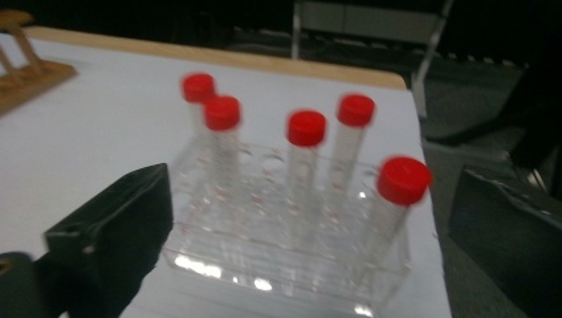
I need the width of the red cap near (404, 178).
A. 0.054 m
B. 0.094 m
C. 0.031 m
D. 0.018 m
D
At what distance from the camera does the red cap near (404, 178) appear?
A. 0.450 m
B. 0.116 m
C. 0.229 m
B
